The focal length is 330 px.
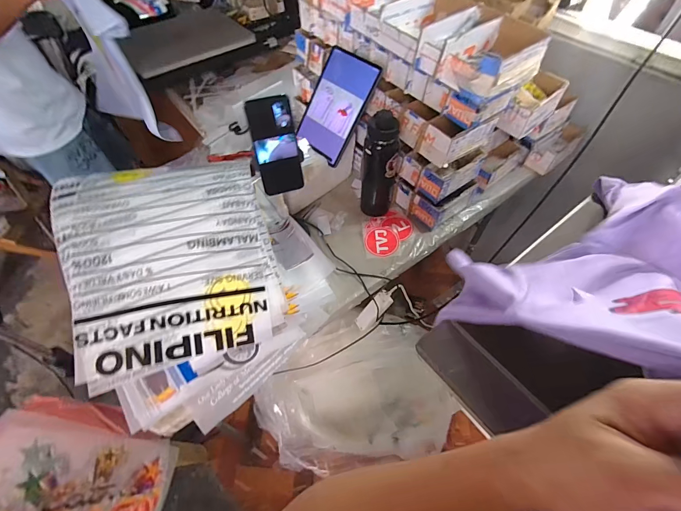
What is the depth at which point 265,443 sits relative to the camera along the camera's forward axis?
1253 mm

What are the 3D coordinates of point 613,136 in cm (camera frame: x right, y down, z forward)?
(74.8, -32.5, 90.7)

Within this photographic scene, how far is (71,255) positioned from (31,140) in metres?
0.942

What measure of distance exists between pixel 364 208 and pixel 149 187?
0.509 m

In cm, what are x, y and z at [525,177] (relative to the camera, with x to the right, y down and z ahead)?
(54.7, -23.1, 97.7)

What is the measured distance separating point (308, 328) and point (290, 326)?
0.125 feet

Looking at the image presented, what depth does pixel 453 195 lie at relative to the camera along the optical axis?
2.733 feet

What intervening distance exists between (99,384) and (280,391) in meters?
0.608

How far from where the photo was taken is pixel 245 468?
123.1 cm

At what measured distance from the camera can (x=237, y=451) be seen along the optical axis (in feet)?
4.067

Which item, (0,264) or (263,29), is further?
(0,264)

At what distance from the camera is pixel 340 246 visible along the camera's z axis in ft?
2.743

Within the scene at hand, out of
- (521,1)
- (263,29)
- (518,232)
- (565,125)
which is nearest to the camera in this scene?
(521,1)

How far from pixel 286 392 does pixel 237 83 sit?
4.055 feet

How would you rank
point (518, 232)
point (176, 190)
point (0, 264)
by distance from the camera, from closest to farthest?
1. point (176, 190)
2. point (518, 232)
3. point (0, 264)

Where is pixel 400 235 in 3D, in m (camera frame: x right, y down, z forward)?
(0.152, -0.050, 0.840)

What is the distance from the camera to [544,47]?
1.932 ft

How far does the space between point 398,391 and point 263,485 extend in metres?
0.625

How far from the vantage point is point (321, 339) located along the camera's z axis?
1.083 metres

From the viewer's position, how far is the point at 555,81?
0.819m

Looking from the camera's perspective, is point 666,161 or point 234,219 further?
point 666,161

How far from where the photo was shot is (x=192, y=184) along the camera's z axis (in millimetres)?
563

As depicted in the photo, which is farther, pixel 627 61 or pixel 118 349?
pixel 627 61
